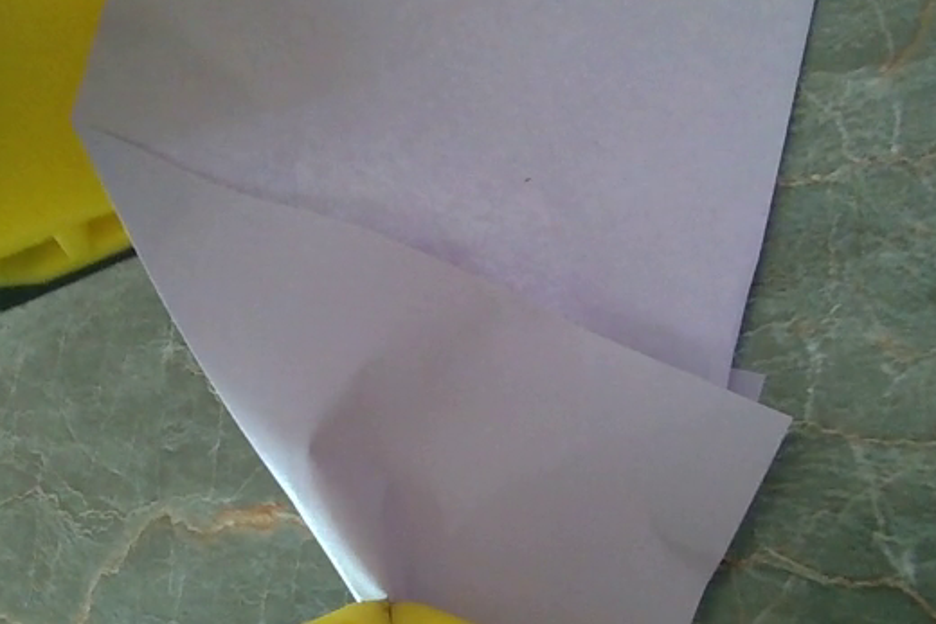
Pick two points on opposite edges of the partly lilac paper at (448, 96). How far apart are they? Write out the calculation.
True size ≈ 10.7 cm
Opposite edges: (103, 21), (776, 168)
Size in the image = sqrt((776 - 103)^2 + (168 - 21)^2) = 689 px
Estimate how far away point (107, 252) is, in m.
0.11
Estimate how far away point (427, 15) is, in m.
0.13
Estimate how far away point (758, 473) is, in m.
0.10
